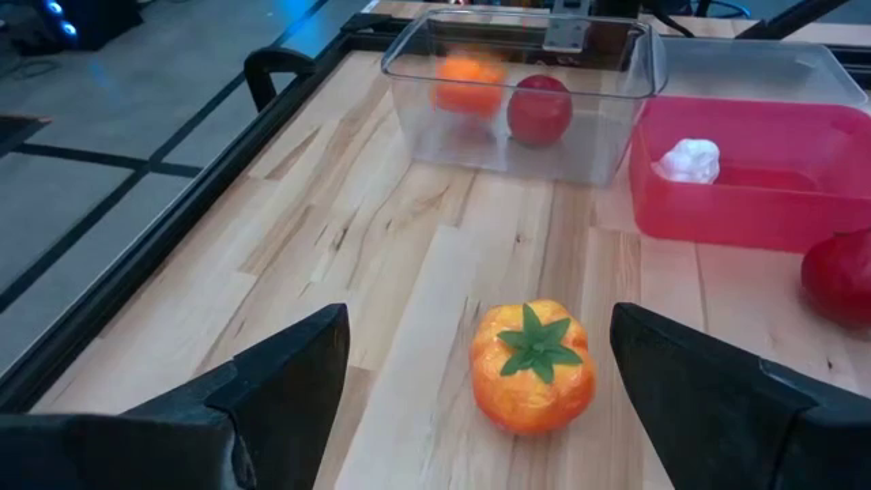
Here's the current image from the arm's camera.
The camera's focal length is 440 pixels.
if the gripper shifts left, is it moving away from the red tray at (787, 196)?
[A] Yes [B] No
[A] Yes

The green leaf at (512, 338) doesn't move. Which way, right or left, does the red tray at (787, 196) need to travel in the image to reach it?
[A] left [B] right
[A] left

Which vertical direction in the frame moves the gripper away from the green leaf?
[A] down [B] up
[B] up

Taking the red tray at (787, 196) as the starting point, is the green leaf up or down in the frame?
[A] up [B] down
[B] down

